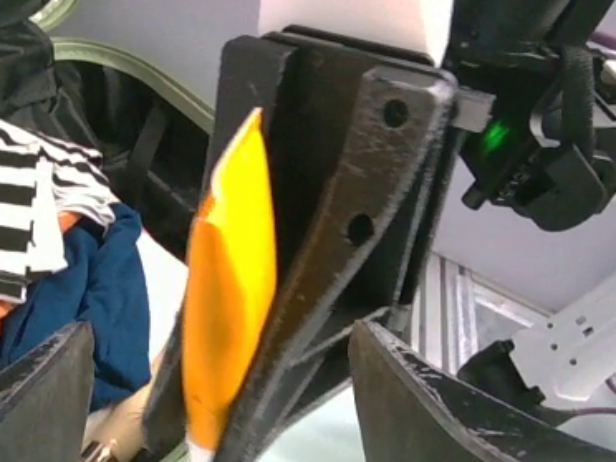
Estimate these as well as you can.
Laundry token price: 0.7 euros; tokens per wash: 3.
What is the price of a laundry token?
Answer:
A laundry token costs 0.7 euros.
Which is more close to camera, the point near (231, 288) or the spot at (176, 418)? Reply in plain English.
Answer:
Of the point near (231, 288) and the spot at (176, 418), the camera is closer to the point near (231, 288).
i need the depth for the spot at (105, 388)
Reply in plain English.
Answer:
The spot at (105, 388) is at a depth of 464 millimeters.
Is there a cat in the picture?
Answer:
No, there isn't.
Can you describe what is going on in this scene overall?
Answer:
A close-up view shows a black mechanical part with a bright orange-yellow piece in the middle of the frame. Fabric items, including a black-and-white striped one and a navy blue one, lie on the left. On the right there is more black and white equipment in front of a pale grey surface.
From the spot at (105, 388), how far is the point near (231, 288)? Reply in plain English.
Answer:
Between the spot at (105, 388) and the point near (231, 288), the distance is 348 millimeters.
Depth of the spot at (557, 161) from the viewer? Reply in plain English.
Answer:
The depth at the spot at (557, 161) is 280 millimeters.
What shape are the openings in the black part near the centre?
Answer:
Small and round
